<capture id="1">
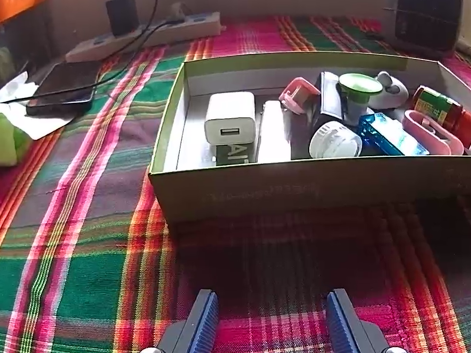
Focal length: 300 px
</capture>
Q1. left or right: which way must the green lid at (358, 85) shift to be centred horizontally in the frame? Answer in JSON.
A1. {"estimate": "left"}

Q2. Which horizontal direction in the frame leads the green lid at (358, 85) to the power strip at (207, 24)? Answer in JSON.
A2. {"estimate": "left"}

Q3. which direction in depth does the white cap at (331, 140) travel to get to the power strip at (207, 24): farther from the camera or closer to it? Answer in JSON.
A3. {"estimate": "farther"}

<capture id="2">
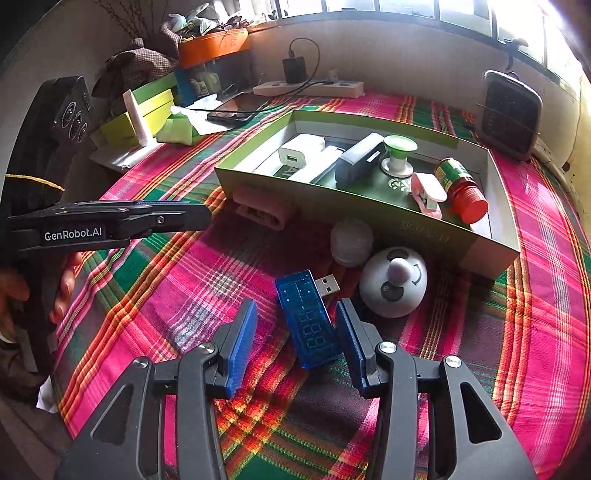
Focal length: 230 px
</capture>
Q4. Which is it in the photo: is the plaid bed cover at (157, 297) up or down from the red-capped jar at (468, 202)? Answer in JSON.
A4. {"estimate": "down"}

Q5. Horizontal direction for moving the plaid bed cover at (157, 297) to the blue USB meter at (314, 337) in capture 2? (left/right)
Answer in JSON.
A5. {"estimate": "right"}

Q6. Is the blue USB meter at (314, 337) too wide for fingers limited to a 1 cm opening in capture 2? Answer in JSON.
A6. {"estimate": true}

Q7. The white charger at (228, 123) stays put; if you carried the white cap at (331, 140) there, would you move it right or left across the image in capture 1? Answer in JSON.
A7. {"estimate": "left"}

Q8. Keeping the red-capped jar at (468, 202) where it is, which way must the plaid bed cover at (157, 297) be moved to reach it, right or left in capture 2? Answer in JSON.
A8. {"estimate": "right"}

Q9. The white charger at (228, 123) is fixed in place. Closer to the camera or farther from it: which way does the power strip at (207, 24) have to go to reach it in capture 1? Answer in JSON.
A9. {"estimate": "closer"}

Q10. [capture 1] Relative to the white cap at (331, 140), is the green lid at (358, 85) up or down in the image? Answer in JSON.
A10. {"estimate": "up"}

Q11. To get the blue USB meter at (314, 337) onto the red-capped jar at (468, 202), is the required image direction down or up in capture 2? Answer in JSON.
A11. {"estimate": "up"}

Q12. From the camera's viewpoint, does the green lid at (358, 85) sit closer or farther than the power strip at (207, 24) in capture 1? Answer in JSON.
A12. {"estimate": "closer"}

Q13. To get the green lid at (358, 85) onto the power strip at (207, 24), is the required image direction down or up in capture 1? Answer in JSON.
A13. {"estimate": "up"}

